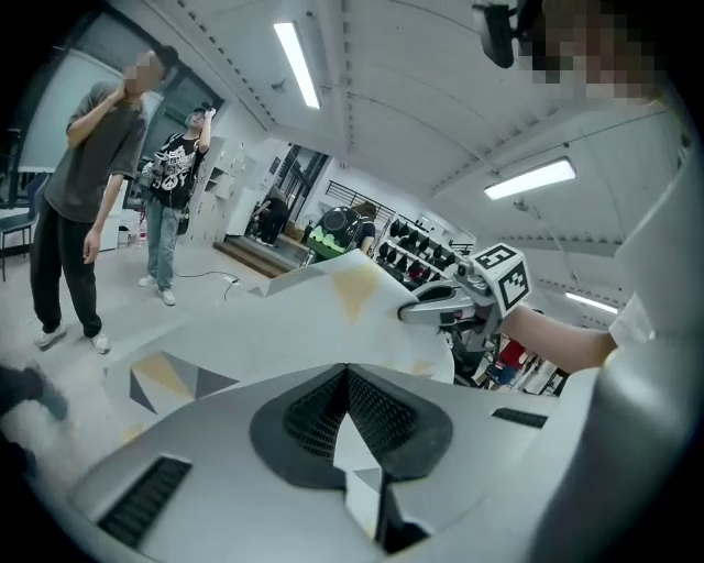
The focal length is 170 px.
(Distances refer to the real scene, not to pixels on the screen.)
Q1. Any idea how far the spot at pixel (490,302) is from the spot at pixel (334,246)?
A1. about 1041 millimetres

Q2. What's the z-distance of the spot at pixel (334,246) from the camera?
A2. about 1142 millimetres

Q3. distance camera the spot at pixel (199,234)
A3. about 2277 millimetres

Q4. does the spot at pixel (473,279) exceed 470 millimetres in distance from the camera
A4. no

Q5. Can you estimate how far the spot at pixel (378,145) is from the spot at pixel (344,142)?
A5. about 592 millimetres

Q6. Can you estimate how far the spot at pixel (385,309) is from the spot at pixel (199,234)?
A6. about 3472 millimetres

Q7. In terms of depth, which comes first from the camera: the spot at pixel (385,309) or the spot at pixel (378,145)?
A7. the spot at pixel (385,309)

